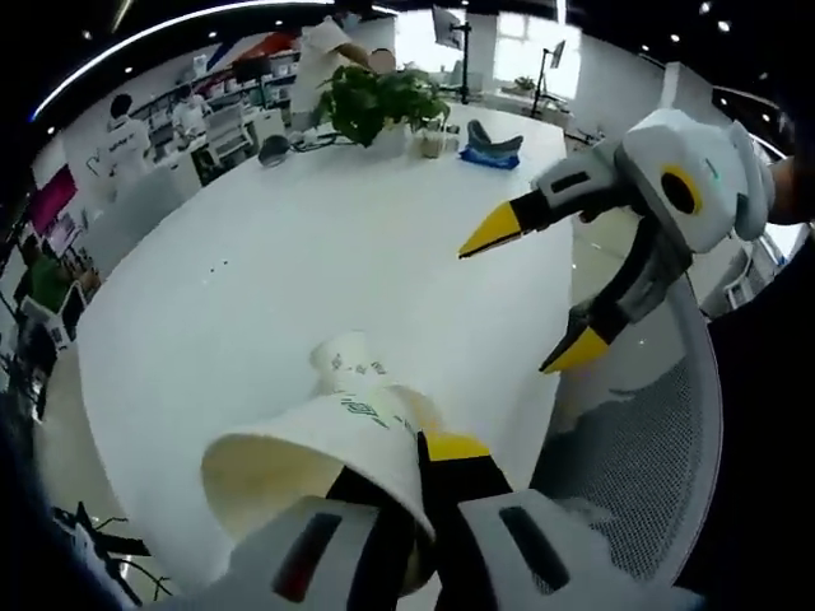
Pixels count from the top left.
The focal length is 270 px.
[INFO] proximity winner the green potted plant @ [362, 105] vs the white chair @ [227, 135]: The green potted plant
